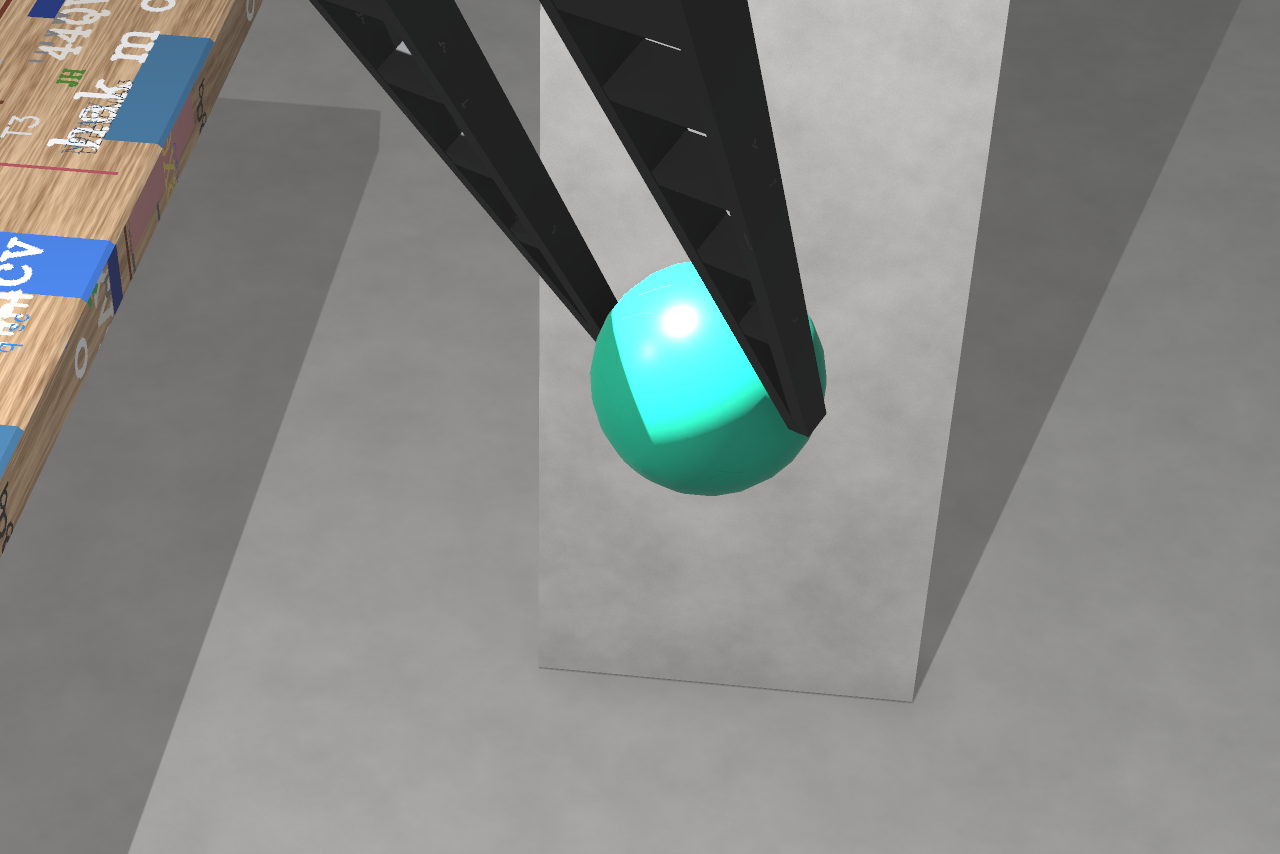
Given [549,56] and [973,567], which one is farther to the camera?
[973,567]

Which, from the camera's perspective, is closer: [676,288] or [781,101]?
[676,288]

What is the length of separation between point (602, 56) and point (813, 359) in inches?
2.85

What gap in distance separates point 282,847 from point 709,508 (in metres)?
0.340

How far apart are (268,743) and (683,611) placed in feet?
0.930

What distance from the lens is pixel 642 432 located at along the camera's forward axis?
392mm

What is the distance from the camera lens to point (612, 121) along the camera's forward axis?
0.334 metres

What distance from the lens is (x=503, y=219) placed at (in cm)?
39.8

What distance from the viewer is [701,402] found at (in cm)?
38.6

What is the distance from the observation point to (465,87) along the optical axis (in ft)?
1.209

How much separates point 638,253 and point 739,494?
189mm

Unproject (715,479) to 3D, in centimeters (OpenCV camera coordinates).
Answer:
(1.2, 0.9, 39.5)

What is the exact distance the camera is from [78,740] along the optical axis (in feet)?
5.112

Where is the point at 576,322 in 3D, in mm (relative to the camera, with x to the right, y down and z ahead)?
(-38, -63, 1436)

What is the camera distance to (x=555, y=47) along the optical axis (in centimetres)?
132.1

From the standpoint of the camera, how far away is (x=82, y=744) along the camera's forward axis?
1555mm

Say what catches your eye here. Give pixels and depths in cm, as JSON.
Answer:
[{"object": "ball", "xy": [687, 391], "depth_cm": 38.6}]

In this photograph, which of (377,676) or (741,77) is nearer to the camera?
(741,77)
